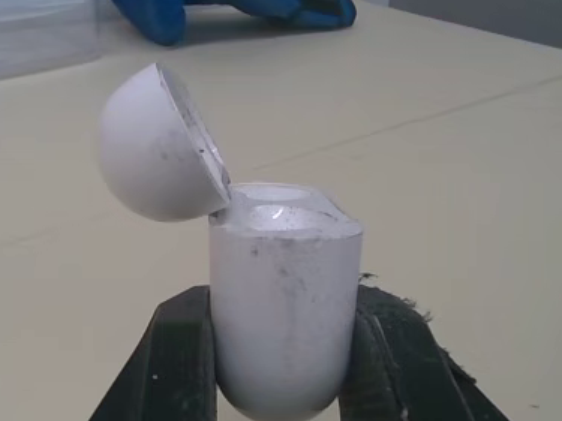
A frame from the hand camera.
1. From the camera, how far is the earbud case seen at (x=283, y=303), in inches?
3 in
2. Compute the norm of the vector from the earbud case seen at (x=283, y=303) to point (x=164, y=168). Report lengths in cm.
2 cm
